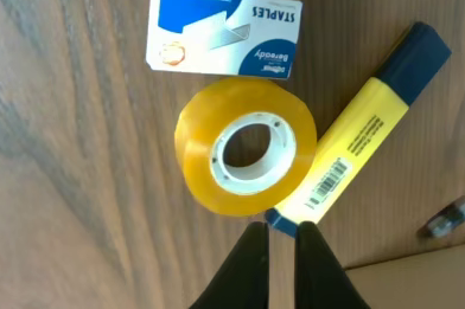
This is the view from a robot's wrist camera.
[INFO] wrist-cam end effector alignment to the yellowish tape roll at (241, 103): left: 13 millimeters and up: 11 millimeters
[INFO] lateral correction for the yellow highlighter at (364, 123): right: 39 millimeters
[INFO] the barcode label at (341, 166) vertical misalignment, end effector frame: down: 29 millimeters
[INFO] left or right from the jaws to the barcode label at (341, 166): right
